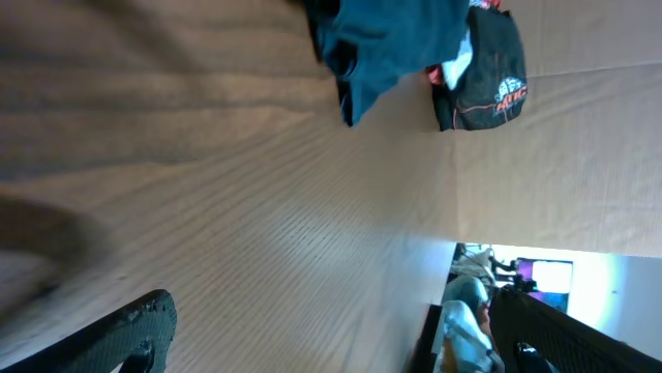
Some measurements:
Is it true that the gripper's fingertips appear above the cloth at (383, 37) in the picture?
no
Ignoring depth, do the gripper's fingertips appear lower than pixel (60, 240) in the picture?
yes
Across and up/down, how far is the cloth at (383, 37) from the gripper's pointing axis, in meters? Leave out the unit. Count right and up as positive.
[+0.032, +0.063]
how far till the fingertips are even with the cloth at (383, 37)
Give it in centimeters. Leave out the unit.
16.6
